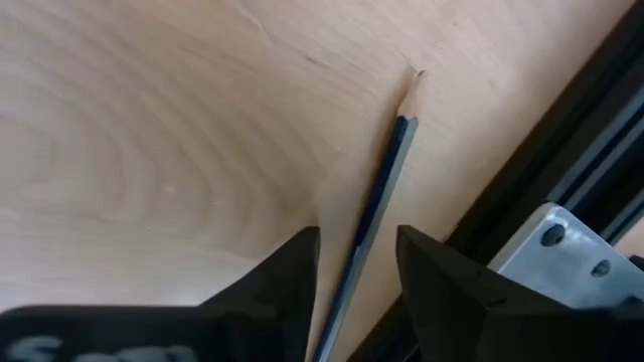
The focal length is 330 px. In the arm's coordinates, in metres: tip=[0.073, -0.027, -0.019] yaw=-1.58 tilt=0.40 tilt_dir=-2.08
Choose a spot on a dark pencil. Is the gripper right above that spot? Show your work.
Dark pencil: at (406, 125)
Where the gripper would land: (354, 238)
Gap right in the picture: about 0.010 m
Gap up in the picture: about 0.041 m
Picture right, in the arm's axes = (cos(yaw), sin(yaw)) = (cos(-1.58), sin(-1.58)) = (-0.009, -1.000)
Picture up, in the arm's axes = (-sin(yaw), cos(yaw)) = (1.000, -0.009)
Move = gap right * picture right + gap up * picture up = 0.010 * (-0.009, -1.000) + 0.041 * (1.000, -0.009) = (0.041, -0.010) m
Target = tip + move = (0.073, -0.027) + (0.041, -0.010) = (0.114, -0.037) m
Length of the move = sqrt(0.041^2 + (-0.010)^2) = 0.042 m
Lined up (within 0.02 m)? 0.042 >= 0.02, so no
